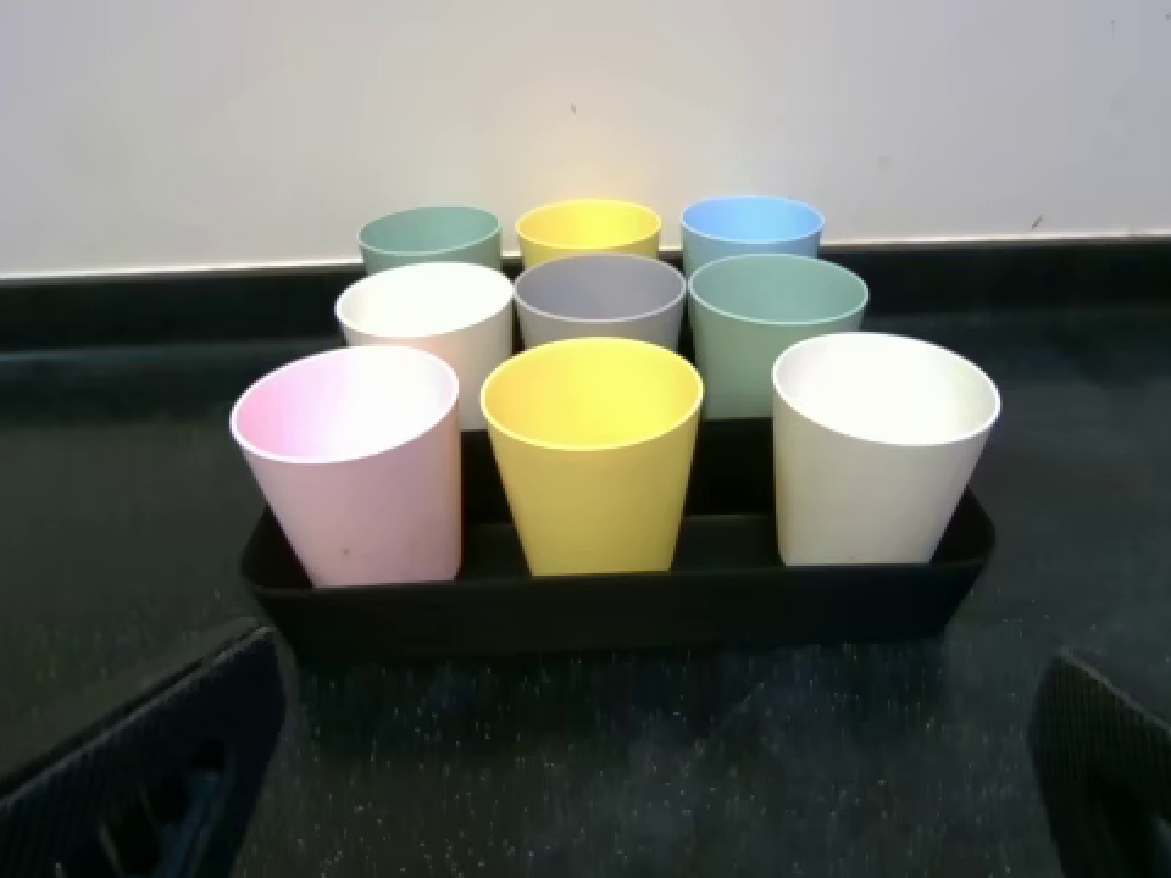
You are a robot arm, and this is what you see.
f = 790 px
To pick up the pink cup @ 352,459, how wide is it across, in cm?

6.7 cm

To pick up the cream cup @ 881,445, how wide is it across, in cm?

6.7 cm

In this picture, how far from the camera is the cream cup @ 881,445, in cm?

It's roughly 24.5 cm from the lens.

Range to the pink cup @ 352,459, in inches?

Roughly 9.4 in.

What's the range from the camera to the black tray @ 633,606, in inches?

It's roughly 10.8 in from the lens.

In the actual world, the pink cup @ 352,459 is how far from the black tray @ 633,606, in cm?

Looks like 10.6 cm.

